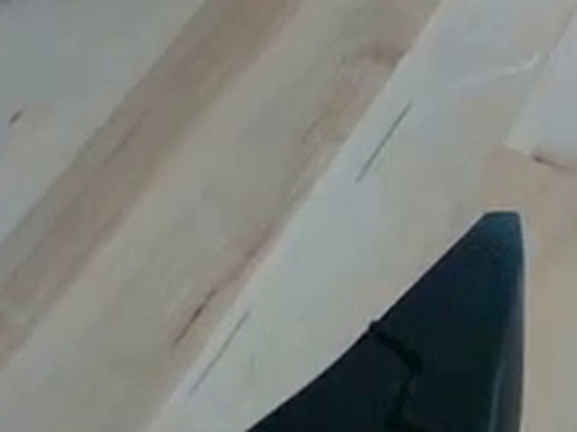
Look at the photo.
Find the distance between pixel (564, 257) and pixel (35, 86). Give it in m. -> approx 0.182 metres
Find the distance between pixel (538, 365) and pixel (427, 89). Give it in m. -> approx 0.104 metres
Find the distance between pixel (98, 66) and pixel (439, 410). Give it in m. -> approx 0.284 metres
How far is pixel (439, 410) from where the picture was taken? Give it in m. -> That's 0.064 metres.
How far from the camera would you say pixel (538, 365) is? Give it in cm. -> That's 25.7 centimetres.
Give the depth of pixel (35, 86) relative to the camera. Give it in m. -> About 0.328 metres from the camera.
